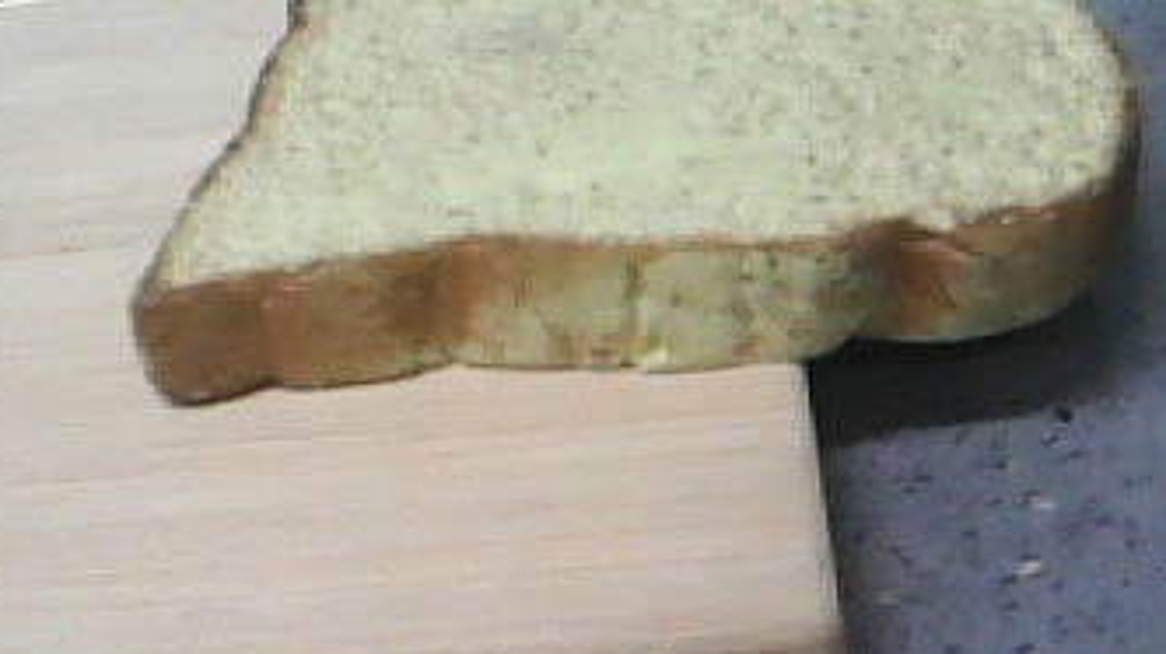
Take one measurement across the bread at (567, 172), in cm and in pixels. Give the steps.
Actual size ≈ 13.9 cm
Edge pixels: (189, 198), (1135, 134)
Apparent size = √((1135 - 189)² + (198 - 134)²) = 948 px
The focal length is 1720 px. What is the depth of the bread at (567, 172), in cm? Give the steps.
Depth = focal length × actual size / apparent size = 1720 × 13.9 / 948 = 25.2 cm
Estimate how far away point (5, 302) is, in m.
0.278
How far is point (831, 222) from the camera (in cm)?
23.4
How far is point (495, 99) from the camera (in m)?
0.283
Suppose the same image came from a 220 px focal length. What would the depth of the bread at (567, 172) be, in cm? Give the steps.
Depth = focal length × actual size / apparent size = 220 × 13.9 / 948 = 3.2 cm
